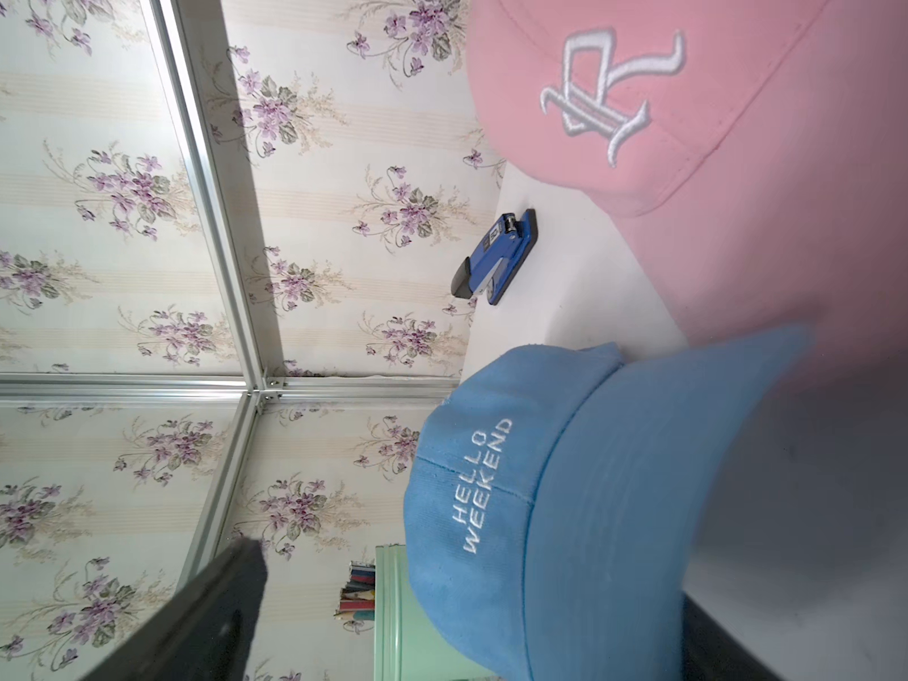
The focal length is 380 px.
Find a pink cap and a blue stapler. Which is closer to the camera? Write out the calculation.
Pink cap: pixel (770, 135), depth ≈ 11.5 cm
Blue stapler: pixel (490, 268), depth ≈ 43.9 cm
Compare the depths: 11.5 < 43.9
Answer: pink cap
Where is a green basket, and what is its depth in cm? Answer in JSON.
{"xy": [414, 656], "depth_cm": 32.4}
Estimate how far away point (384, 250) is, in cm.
59.7
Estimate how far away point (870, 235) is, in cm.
9.4
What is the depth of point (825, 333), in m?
0.102
